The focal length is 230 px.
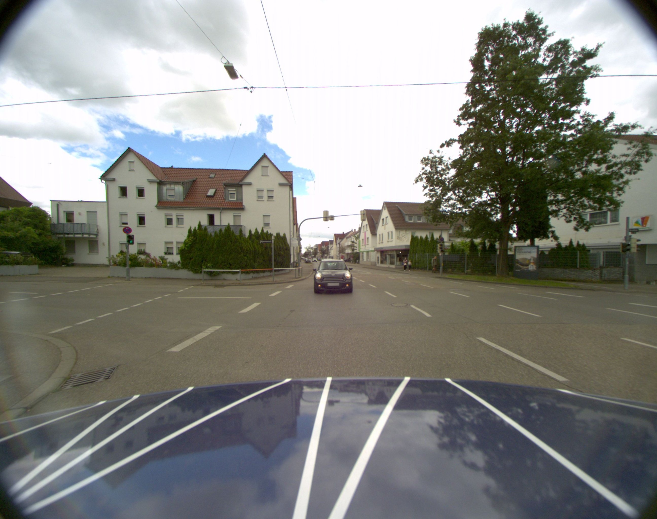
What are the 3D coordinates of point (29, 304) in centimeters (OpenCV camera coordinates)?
(-1049, 147, 804)

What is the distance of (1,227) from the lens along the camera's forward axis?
1781cm

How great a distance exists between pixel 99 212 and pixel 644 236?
4805 centimetres

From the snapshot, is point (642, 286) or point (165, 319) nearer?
point (165, 319)

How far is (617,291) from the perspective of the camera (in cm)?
1357

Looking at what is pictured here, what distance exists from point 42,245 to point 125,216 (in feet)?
21.0

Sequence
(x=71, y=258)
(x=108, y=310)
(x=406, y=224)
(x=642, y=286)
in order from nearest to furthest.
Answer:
(x=108, y=310), (x=642, y=286), (x=71, y=258), (x=406, y=224)

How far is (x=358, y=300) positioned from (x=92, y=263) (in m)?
29.4

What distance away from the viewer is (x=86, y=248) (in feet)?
77.4

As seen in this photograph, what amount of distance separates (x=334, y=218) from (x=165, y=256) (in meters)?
18.1

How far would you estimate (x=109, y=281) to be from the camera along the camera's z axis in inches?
532

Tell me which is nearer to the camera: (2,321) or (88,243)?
(2,321)

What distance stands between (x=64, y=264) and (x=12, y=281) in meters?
12.4

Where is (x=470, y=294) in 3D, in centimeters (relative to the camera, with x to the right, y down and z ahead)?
(675, 154, 1109)

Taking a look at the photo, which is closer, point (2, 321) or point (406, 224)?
point (2, 321)

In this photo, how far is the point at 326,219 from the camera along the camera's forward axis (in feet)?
66.6

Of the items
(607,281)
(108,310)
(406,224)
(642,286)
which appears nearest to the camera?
(108,310)

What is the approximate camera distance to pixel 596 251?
826 inches

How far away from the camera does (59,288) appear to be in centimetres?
1128

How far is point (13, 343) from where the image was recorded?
470cm

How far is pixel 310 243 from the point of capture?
68385 mm

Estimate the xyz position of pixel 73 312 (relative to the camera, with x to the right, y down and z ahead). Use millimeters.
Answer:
(-8116, 1585, 7319)

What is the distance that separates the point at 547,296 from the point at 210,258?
18.4m
